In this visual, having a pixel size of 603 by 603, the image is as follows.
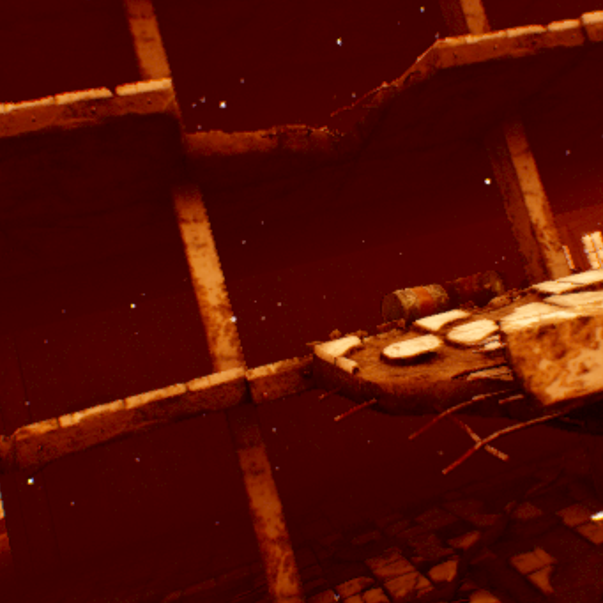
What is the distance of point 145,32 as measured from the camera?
7.97 metres

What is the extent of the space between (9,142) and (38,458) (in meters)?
2.97

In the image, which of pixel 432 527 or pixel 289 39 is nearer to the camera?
pixel 432 527

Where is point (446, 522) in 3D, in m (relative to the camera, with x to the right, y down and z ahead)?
(2.30, 3.45, 8.79)

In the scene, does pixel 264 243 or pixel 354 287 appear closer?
pixel 264 243

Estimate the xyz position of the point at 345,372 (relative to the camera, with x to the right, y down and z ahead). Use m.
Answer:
(0.39, 0.59, 4.74)

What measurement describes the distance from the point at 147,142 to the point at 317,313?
9716mm

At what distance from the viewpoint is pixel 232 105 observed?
12.1 metres

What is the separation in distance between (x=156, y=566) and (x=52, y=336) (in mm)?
6375

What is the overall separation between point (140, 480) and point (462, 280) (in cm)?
962

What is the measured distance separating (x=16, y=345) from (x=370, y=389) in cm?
1259

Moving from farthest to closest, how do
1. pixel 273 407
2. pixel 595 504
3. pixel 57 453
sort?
pixel 273 407 > pixel 595 504 > pixel 57 453

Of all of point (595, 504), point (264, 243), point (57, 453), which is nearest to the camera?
point (57, 453)

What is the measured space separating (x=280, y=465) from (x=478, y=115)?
33.6 ft

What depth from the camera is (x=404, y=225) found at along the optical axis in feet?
46.3

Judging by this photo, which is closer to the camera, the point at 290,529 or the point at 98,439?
the point at 98,439

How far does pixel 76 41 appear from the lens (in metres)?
9.00

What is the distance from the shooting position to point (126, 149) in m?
6.37

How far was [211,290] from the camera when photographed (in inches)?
297

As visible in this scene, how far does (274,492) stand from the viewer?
7.25 metres

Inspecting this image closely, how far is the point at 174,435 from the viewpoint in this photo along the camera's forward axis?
14658mm

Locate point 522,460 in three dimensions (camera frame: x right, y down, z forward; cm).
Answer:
(436, 311, 1082)

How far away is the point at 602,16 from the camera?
21.5ft
